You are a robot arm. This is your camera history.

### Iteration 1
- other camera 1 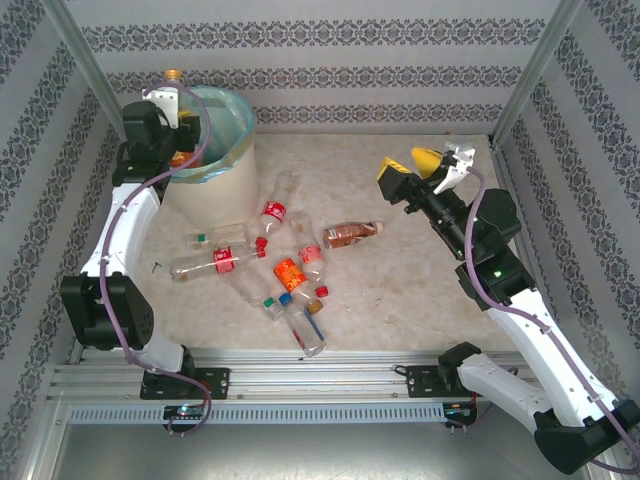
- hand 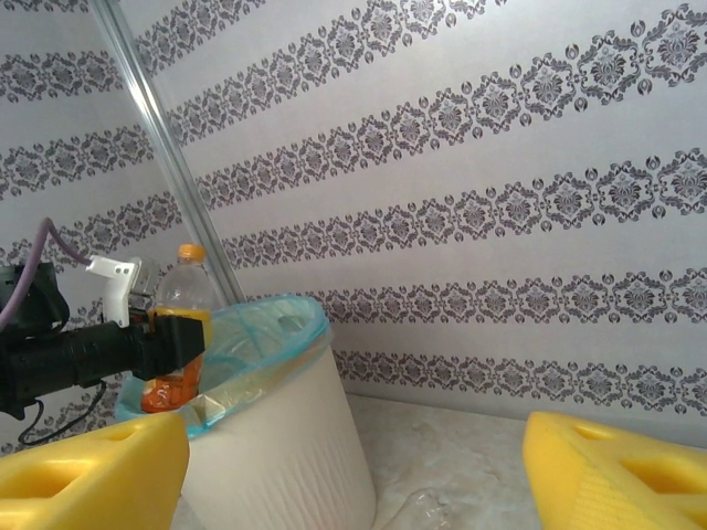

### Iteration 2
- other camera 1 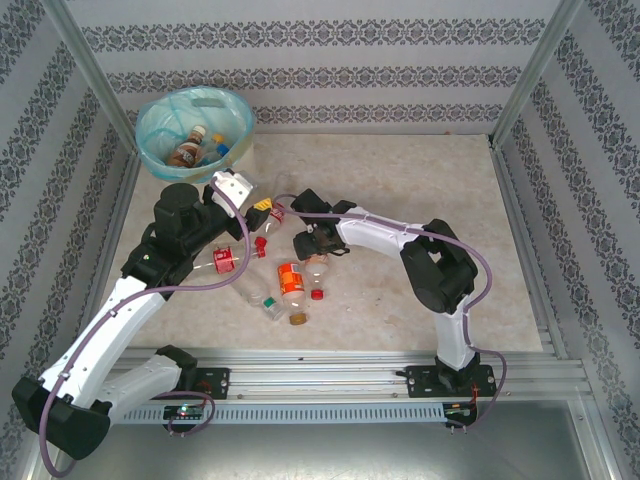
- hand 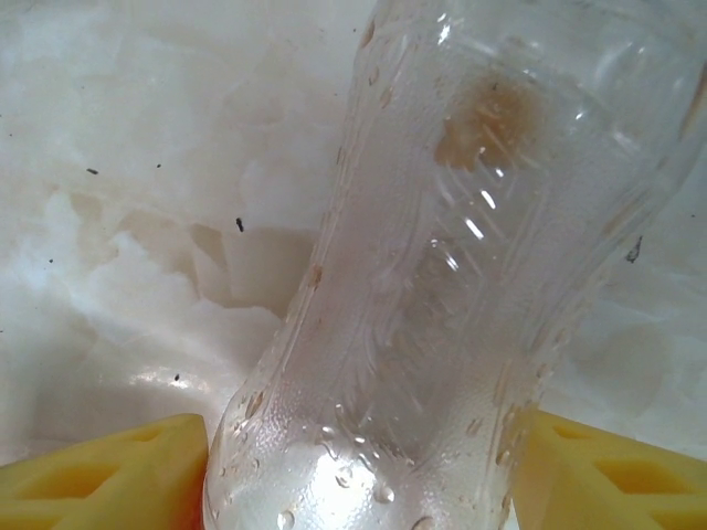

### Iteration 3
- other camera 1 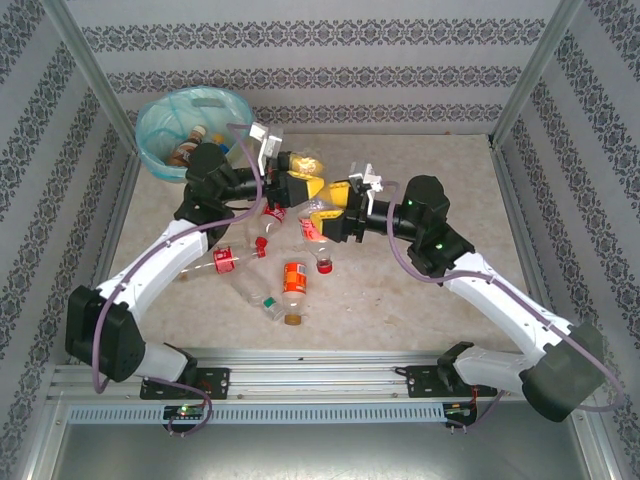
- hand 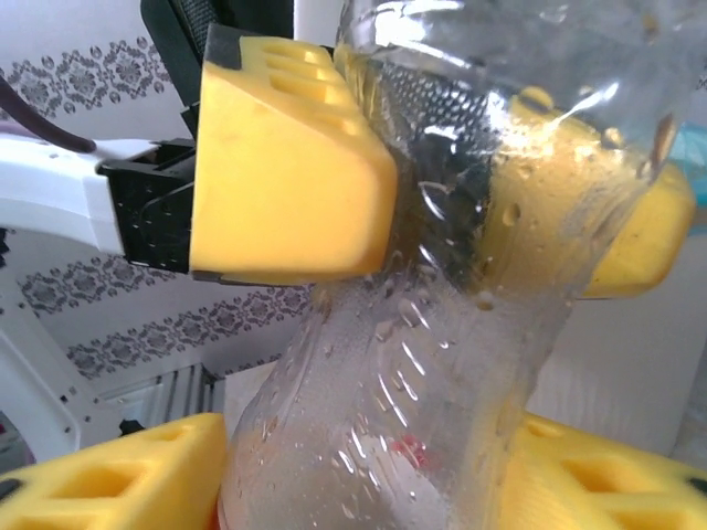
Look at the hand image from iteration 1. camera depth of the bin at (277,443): 465 mm
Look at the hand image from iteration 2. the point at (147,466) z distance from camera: 69 mm
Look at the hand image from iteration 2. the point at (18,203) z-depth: 122 mm
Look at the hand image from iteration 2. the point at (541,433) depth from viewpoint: 79 mm
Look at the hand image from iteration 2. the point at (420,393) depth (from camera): 84 mm
